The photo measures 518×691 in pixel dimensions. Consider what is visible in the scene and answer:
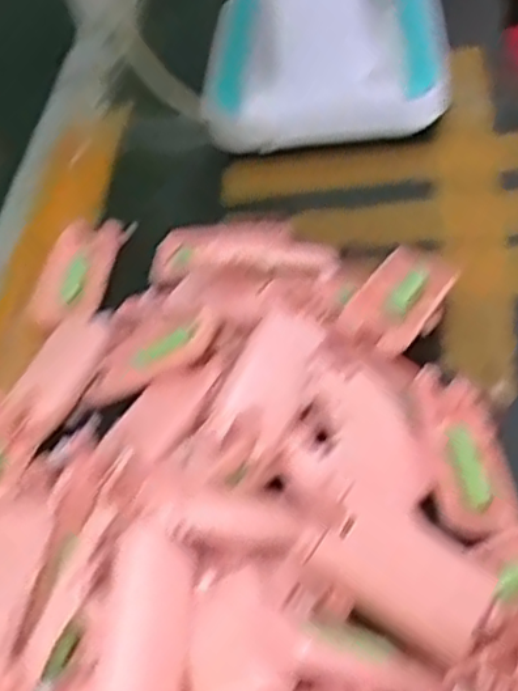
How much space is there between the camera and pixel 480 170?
2.001 feet

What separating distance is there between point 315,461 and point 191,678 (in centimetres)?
10.9

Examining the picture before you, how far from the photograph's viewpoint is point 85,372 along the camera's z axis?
51.7 centimetres

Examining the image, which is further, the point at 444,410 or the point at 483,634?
the point at 444,410

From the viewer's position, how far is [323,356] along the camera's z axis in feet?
1.440

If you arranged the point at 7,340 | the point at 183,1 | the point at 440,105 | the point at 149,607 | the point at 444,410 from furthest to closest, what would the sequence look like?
the point at 183,1, the point at 440,105, the point at 7,340, the point at 444,410, the point at 149,607

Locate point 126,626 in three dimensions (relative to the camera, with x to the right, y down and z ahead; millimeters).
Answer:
(-54, 113, 346)

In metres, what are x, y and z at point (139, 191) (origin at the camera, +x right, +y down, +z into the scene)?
(-0.105, -0.136, 0.707)

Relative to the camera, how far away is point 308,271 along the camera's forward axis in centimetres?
51.2

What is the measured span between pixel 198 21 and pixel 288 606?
717 mm

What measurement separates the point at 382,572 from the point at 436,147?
368 mm

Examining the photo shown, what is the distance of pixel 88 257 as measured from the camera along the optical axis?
595mm

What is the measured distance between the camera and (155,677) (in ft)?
1.129

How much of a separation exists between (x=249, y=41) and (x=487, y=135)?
0.199m

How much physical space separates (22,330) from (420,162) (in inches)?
12.82

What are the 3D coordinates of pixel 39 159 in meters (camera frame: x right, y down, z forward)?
(-0.187, -0.160, 0.687)

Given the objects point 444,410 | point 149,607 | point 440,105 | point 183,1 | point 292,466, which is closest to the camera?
point 149,607

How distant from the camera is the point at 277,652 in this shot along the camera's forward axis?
328 millimetres

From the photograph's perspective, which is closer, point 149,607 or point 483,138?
point 149,607

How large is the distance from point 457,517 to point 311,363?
10.7 cm

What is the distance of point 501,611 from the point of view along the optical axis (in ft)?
1.207

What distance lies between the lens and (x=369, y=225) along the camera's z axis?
57.6 cm
